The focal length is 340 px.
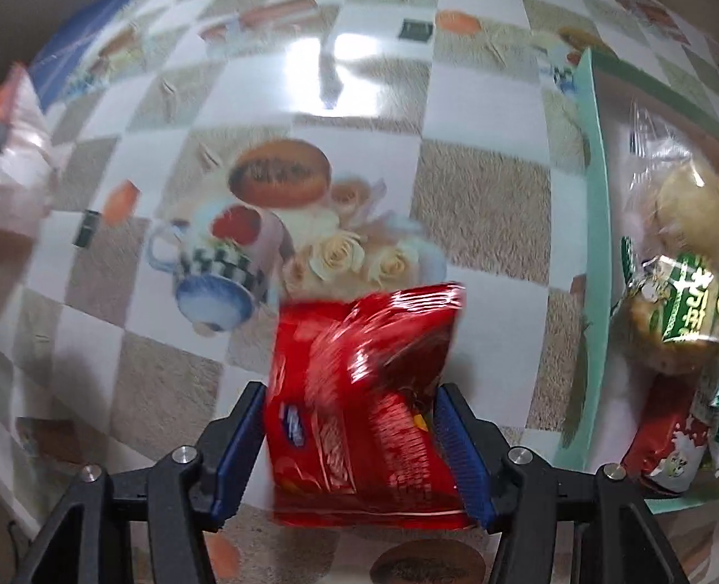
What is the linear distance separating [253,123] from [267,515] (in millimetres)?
199

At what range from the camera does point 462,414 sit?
3.70 inches

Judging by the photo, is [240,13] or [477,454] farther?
[240,13]

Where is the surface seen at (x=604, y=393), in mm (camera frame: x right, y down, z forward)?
(111, 45, 120)

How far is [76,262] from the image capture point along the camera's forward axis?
16.4 cm

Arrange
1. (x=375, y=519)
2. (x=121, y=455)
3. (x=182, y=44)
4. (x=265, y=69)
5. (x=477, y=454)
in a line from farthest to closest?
(x=182, y=44), (x=265, y=69), (x=121, y=455), (x=375, y=519), (x=477, y=454)

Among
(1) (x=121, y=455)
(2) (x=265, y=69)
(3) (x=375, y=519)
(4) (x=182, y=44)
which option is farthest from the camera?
(4) (x=182, y=44)

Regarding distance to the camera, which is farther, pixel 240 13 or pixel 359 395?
pixel 240 13

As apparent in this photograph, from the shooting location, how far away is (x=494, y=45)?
164 millimetres

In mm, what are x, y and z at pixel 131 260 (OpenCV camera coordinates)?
(-125, -18, 158)

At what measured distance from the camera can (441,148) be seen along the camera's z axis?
152mm

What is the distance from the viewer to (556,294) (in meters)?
0.134

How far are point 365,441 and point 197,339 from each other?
94 mm

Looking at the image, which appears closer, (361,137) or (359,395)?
(359,395)

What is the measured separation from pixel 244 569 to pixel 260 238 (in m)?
0.164

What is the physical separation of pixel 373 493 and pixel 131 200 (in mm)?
197

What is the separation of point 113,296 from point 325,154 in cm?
13.9

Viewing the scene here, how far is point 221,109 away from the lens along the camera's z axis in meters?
0.172

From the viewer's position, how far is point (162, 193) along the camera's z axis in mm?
164

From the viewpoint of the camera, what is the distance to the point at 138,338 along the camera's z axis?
0.149 metres

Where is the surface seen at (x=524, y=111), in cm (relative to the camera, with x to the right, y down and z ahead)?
(9.1, -9.9, 15.2)

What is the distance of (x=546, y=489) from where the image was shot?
6.0cm

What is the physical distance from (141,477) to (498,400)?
13.0 cm
